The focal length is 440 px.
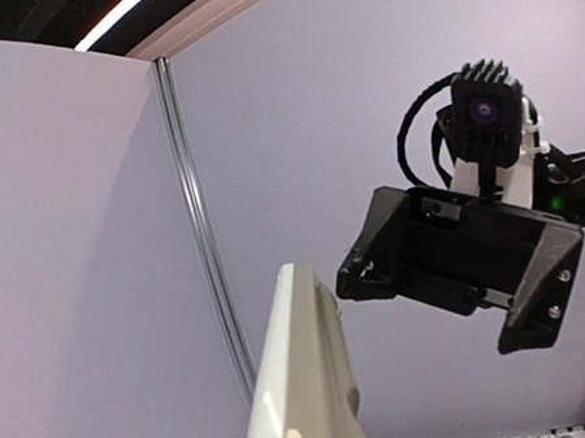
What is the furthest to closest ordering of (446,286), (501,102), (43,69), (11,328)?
(43,69), (11,328), (446,286), (501,102)

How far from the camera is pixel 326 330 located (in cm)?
11.3

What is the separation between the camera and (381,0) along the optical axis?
72.8 cm

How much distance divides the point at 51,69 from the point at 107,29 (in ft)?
6.745

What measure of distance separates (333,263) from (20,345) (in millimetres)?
584

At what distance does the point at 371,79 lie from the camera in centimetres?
75.9

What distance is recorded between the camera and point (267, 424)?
0.067 meters

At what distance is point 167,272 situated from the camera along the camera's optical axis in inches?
35.68

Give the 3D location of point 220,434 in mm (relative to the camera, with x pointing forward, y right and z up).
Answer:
(879, -162, -466)

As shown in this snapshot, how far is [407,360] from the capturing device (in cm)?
77.9

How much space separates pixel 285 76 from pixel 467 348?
62.1 centimetres

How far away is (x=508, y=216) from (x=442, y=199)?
4.5cm

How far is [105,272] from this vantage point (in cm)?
78.2

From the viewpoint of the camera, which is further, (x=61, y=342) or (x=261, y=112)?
(x=261, y=112)

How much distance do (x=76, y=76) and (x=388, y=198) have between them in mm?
823

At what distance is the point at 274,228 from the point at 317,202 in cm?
11.6

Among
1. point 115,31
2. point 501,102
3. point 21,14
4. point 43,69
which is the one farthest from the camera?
point 115,31

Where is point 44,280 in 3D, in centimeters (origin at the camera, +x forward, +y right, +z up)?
(67.6, -42.5, -9.8)

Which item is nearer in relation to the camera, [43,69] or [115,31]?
[43,69]

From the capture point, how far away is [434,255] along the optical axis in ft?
0.831

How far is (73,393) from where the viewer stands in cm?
65.2

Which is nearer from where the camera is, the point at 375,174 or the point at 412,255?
the point at 412,255

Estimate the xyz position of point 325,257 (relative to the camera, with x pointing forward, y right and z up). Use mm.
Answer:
(853, 64, -75)
